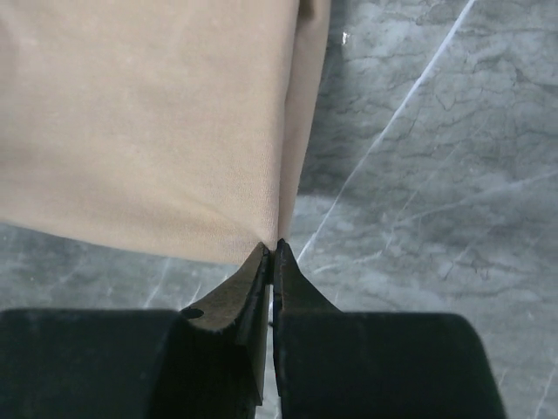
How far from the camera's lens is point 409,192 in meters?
0.19

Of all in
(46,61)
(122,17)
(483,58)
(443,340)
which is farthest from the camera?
(46,61)

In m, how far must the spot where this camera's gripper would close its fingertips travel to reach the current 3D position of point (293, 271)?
0.04

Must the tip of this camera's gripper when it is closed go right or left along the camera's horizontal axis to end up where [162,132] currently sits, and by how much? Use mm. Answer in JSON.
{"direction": "left", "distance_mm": 65}

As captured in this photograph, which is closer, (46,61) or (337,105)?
(337,105)

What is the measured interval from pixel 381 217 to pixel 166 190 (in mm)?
125

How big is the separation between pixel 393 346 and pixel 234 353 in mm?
28

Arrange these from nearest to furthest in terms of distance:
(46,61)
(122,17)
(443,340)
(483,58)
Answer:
(443,340) < (483,58) < (122,17) < (46,61)

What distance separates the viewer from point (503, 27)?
6.01 inches

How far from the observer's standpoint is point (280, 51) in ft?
0.53

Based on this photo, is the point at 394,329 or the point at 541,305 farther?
the point at 541,305

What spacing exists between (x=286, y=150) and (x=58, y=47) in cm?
15.6

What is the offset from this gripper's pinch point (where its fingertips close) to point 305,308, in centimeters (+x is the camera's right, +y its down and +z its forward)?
(1.0, 0.4, -7.1)

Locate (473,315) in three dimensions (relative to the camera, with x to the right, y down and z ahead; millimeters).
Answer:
(110, 63, 199)

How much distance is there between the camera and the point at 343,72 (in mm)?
179

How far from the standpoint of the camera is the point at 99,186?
8.41 inches

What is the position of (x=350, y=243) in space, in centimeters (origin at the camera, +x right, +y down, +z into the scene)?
(3.9, 2.1, 20.8)

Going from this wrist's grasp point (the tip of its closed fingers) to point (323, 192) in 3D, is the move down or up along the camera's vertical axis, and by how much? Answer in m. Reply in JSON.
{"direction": "up", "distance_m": 0.027}

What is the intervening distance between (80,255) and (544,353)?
337mm

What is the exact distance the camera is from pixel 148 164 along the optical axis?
200 mm

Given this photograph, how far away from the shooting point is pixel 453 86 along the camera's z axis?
16.6 centimetres

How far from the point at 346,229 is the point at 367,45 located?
0.10 metres

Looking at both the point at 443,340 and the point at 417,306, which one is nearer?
the point at 443,340

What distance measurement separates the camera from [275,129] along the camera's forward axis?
0.17 meters

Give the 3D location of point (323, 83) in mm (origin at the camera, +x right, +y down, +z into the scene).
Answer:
(20, -67, 184)

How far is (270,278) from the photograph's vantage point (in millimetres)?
102

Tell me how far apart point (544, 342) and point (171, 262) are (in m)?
0.24
